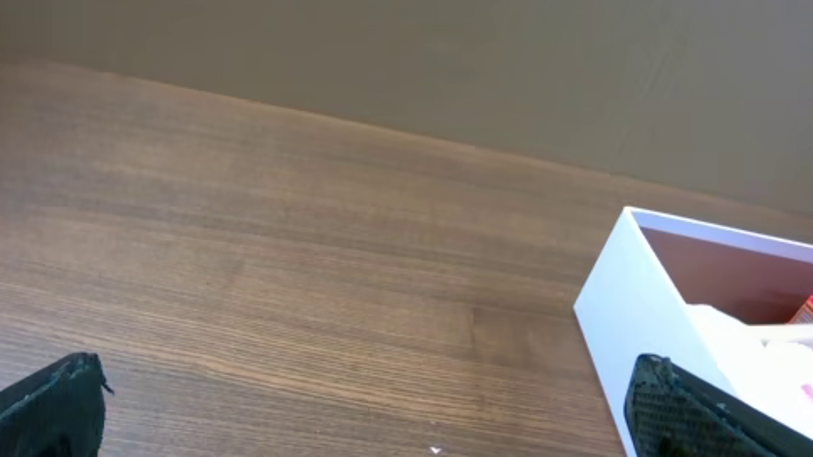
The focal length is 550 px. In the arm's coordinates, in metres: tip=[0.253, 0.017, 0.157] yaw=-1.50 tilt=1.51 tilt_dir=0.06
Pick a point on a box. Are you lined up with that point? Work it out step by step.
Box: at (761, 262)
Where the gripper would land if it went straight down: below the image
Error right in the image ≈ 0.292 m
Error up in the image ≈ 0.231 m
Image right, in the arm's axes = (cos(yaw), sin(yaw)) = (cos(-1.50), sin(-1.50)) = (0.071, -0.997)
Image up, in the arm's axes = (-sin(yaw), cos(yaw)) = (0.997, 0.071)
Move = error right × image right + error up × image up = 0.292 × (0.071, -0.997) + 0.231 × (0.997, 0.071) = (0.251, -0.275) m
Target = tip + move = (0.253, 0.017) + (0.251, -0.275) = (0.504, -0.258) m
Distance to move = √(0.251² + (-0.275)²) = 0.372 m
Lined up (within 0.02 m)? 0.372 ≥ 0.02, so no
